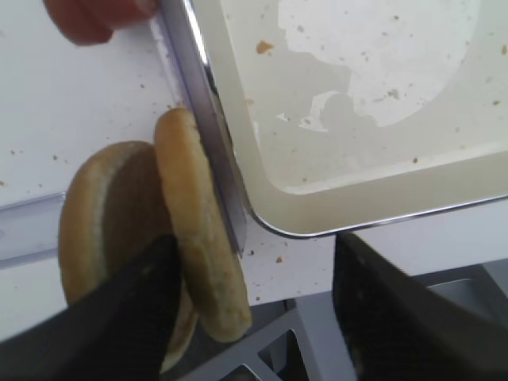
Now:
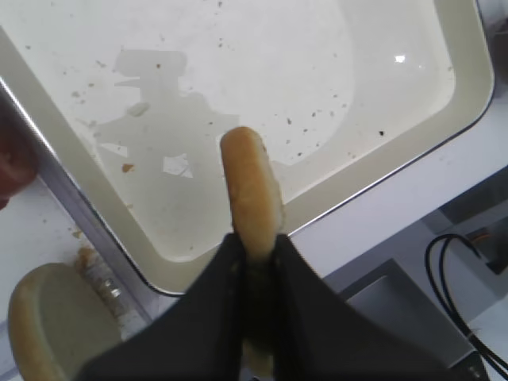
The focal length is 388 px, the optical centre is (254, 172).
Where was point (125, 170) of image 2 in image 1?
[259, 51]
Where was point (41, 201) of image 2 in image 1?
[146, 58]
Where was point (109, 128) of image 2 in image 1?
out of view
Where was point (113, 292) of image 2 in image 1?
hidden
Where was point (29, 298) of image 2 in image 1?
[111, 176]
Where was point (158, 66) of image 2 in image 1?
out of view
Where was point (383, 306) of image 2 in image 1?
hidden
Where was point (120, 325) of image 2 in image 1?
hidden
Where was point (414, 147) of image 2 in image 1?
out of view
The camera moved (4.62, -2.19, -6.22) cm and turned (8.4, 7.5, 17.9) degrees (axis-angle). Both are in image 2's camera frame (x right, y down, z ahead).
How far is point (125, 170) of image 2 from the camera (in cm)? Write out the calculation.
Same point in image 1: (259, 51)
Lens distortion: small
With the camera's turn undone = (259, 51) rotated by (-8.4, -7.5, -17.9) degrees = (181, 121)
Parallax in x = 181 - 125 = 56 px
Pixels from centre = 181 - 254 = -73 px
Depth = (focal length * move right - pixels from centre * move ahead) / parallax = (388 * 4.62 - (-73) * (-6.22)) / 56 = (1792.56 - 454.06) / 56 = 1338.5 / 56 = 23.9 cm
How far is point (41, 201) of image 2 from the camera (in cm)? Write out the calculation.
Same point in image 1: (146, 58)
Lens distortion: small
With the camera's turn undone = (146, 58) rotated by (-8.4, -7.5, -17.9) degrees = (71, 160)
Parallax in y = 160 - 201 = -41 px
Pixels from centre = 160 - 172 = -12 px
Depth = (focal length * move down - pixels from centre * move ahead) / parallax = (388 * (-2.19) - (-12) * (-6.22)) / (-41) = (-849.72 - 74.64) / (-41) = -924.36 / (-41) = 22.5 cm
